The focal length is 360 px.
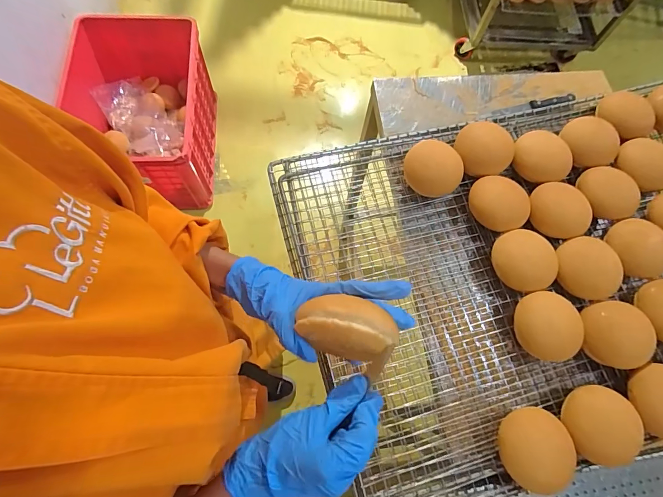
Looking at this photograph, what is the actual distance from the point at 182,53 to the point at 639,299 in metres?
1.634

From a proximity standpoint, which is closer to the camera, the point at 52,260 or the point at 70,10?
the point at 52,260

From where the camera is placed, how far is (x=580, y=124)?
64.2 cm

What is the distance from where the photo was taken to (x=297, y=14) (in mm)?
1886

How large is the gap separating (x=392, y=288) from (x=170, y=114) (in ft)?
4.952

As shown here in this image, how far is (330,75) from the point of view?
5.893 feet

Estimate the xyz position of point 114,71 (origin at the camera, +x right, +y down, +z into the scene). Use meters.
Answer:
(-0.881, -0.720, 1.458)

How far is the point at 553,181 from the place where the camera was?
1.988 feet

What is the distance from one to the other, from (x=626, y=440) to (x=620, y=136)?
0.519 m

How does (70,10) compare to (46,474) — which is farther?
(70,10)

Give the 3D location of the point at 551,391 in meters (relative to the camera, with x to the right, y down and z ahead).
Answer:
(0.327, 0.213, 0.535)

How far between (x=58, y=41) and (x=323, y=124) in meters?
1.038

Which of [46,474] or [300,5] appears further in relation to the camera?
[300,5]

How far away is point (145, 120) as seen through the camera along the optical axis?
58.52 inches

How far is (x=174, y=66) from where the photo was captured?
1.483m

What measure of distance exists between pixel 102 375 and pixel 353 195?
19.01 inches

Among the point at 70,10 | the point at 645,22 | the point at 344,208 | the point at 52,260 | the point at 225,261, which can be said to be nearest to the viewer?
the point at 52,260

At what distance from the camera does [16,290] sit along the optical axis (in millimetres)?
189

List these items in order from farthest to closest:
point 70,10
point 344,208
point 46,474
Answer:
point 70,10
point 344,208
point 46,474

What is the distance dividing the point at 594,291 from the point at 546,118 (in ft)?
1.143

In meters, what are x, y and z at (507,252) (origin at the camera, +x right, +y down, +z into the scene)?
(0.276, 0.006, 0.564)

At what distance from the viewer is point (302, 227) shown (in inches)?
22.98

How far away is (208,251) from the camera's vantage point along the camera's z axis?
1.296ft
